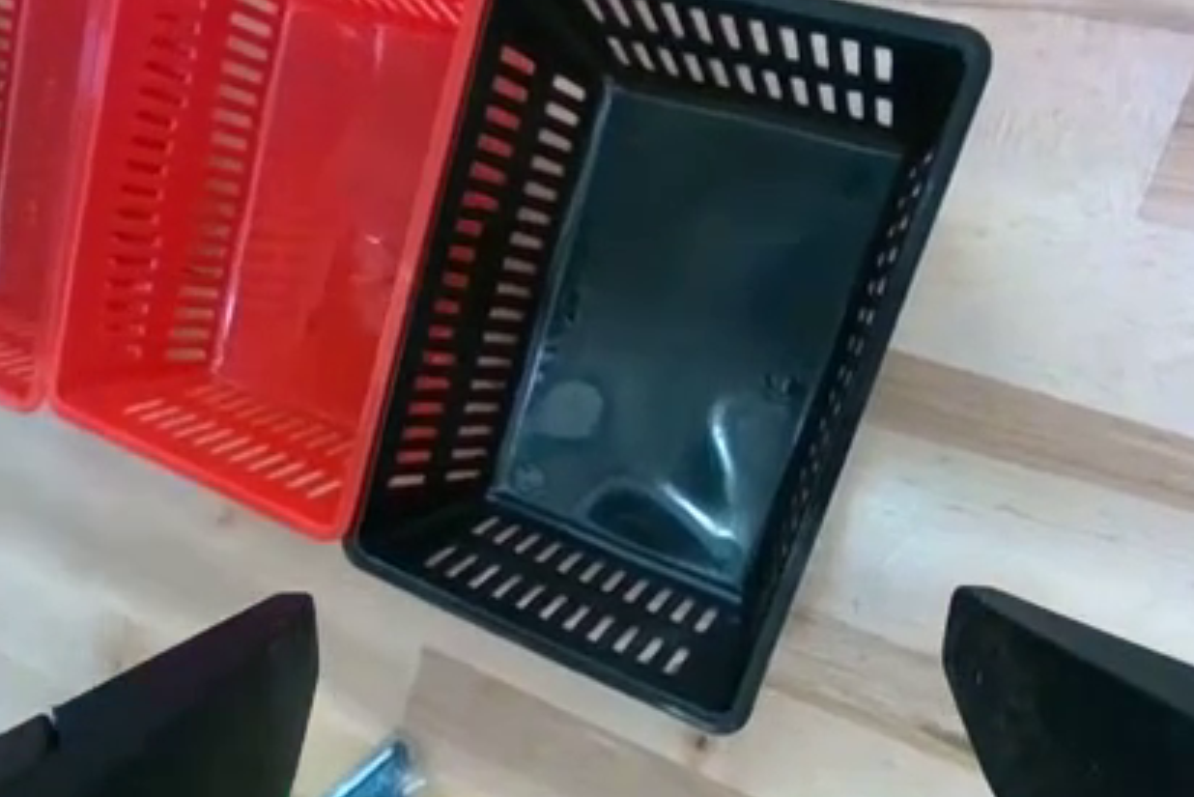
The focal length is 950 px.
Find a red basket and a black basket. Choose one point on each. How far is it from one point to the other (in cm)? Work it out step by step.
Red basket: pixel (288, 68), depth ≈ 29.7 cm
Black basket: pixel (714, 123), depth ≈ 24.8 cm
Offset in the image plane ≈ 13.2 cm
Depth offset = 29.7 - 24.8 = 4.9 cm
Total distance = √(offset in the image plane² + depth offset²) = √(13.2² + 4.9²) = 14.1 cm
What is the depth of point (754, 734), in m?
0.266
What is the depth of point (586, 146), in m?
0.260
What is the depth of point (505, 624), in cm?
23.5
